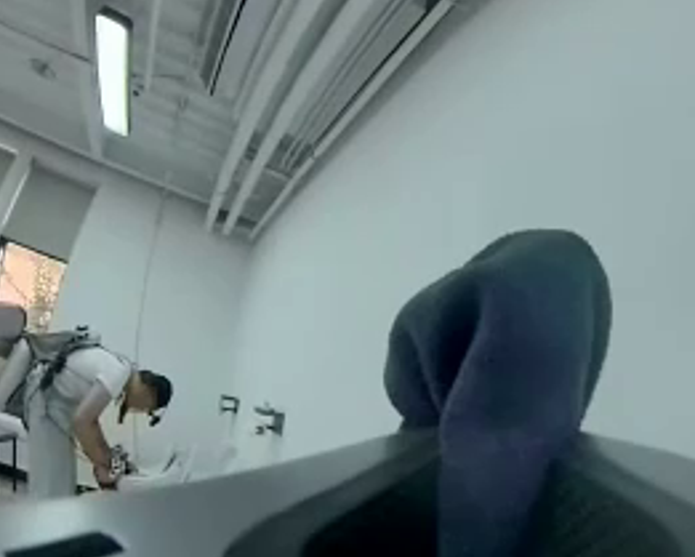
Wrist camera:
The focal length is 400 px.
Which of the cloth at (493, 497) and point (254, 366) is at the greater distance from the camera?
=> Point (254, 366) is further away.
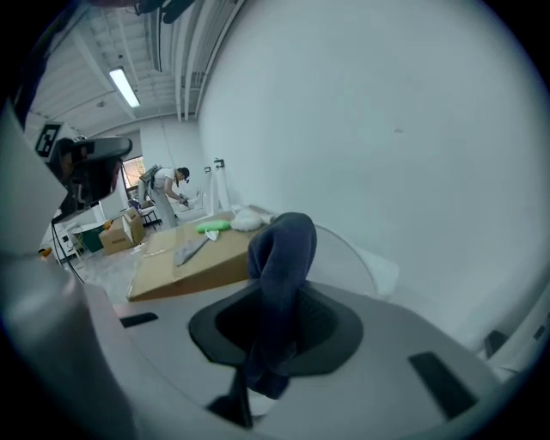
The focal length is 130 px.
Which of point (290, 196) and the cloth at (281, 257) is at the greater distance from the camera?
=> Point (290, 196) is further away.
